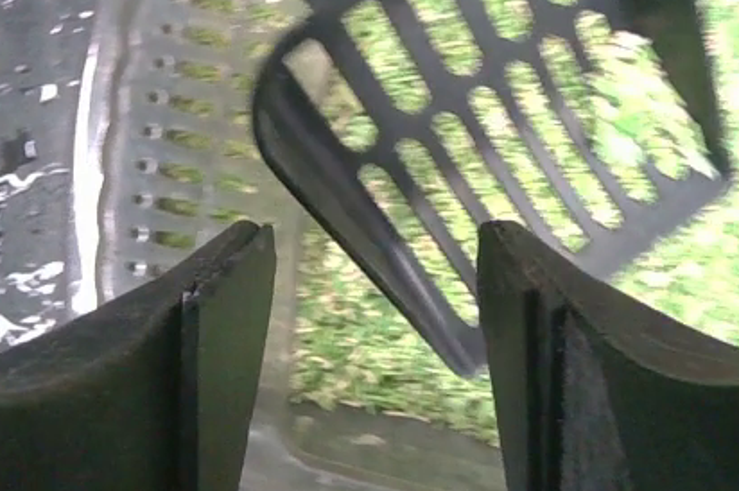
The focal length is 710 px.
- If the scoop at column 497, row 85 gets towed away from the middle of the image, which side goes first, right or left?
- Right
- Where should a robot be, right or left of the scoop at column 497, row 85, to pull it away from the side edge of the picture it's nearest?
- Left
